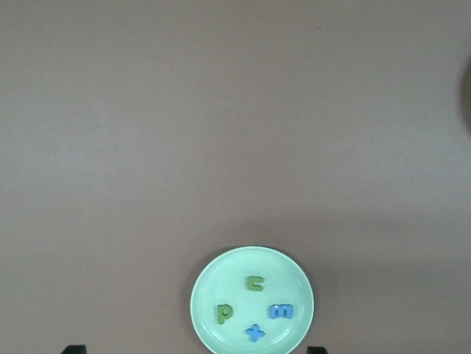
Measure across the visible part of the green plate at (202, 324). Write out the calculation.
True size ≈ 20.2 cm
Edges: (190, 305), (314, 305)
Size in the image = 314 − 190 = 124 px
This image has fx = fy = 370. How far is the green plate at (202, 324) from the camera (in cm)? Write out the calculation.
Depth = focal length × true size ÷ size in the image = 370 × 20.2 ÷ 124 = 60.3 cm
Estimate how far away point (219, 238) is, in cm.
61.6
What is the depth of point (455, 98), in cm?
59.9
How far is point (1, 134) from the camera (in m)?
0.587
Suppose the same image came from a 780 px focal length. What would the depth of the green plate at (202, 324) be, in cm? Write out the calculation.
Depth = focal length × true size ÷ size in the image = 780 × 20.2 ÷ 124 = 127.1 cm
